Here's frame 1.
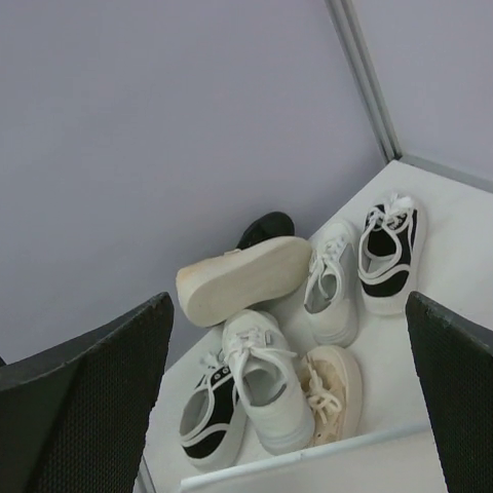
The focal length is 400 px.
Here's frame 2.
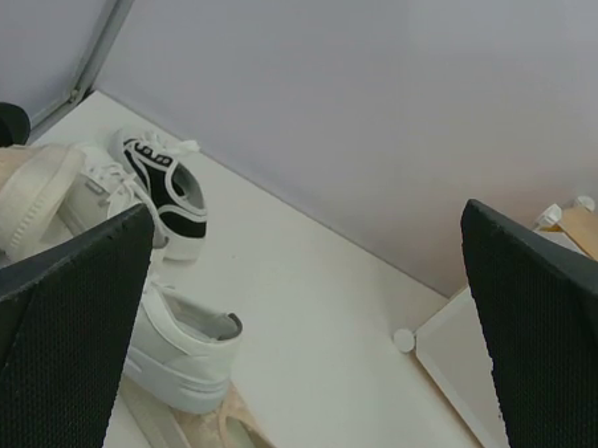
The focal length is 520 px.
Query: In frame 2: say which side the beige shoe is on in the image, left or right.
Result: Left
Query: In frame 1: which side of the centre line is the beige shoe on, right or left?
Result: Right
